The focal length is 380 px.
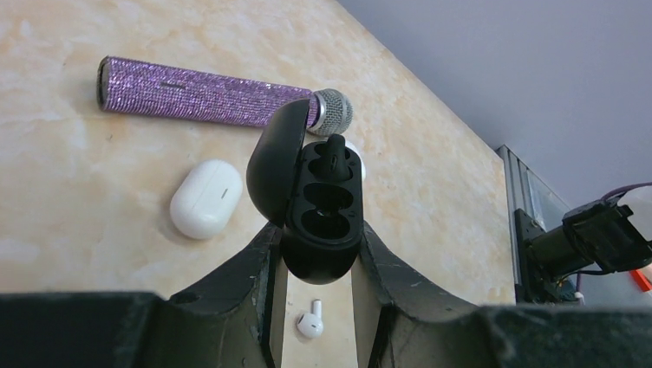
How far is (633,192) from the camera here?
1.477 feet

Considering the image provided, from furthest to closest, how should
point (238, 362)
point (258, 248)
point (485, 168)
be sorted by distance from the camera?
1. point (485, 168)
2. point (258, 248)
3. point (238, 362)

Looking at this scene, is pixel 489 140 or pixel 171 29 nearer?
pixel 171 29

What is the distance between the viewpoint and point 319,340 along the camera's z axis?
0.27m

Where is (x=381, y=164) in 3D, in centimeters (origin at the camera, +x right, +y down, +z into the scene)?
(6.8, -2.3, 45.8)

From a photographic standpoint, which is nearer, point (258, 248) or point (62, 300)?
point (62, 300)

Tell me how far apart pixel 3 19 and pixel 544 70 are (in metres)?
0.78

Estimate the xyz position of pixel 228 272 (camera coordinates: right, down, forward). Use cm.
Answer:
(-2.5, 2.2, 9.4)

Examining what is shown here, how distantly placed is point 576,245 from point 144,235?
0.52 meters

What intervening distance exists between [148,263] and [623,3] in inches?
30.89

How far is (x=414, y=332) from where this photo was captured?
0.211ft

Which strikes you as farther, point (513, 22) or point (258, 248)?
point (513, 22)

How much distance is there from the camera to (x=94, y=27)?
303 millimetres

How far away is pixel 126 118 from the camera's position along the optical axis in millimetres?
273

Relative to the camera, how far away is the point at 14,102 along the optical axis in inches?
9.02

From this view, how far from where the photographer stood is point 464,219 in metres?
0.51

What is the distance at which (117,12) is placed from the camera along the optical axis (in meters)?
0.33

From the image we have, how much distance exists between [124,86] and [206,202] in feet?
0.32

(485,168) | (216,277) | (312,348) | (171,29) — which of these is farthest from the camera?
(485,168)

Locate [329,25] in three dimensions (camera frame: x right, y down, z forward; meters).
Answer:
(0.004, -0.256, 0.600)

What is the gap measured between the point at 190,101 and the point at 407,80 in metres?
0.48

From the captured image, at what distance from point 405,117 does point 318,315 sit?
0.39 meters

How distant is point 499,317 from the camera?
0.04 metres
